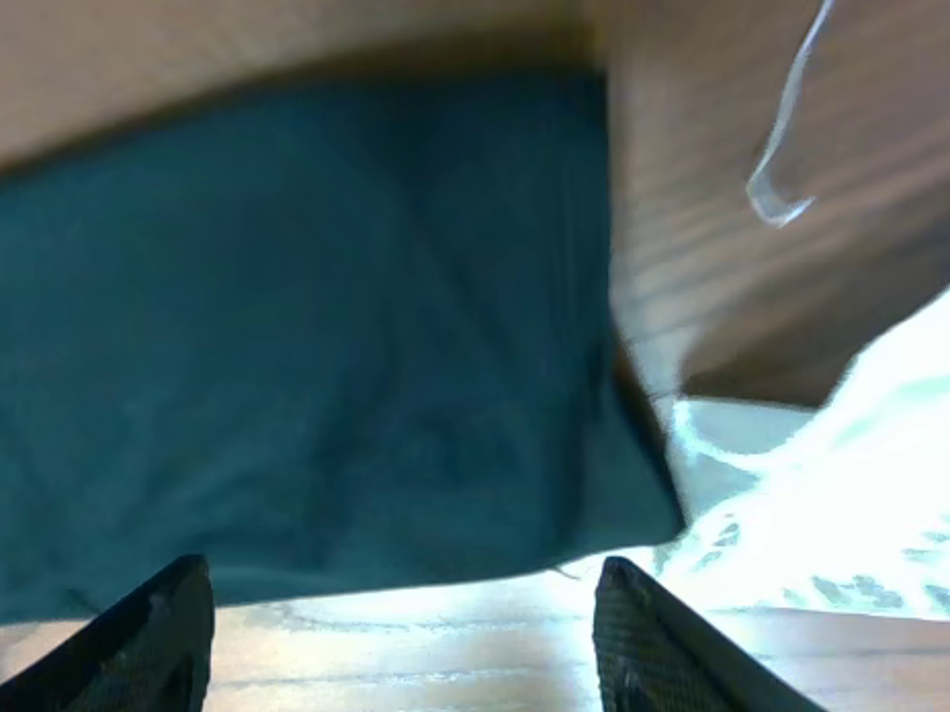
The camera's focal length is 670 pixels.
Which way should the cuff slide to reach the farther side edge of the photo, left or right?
right
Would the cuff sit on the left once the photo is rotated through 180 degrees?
no
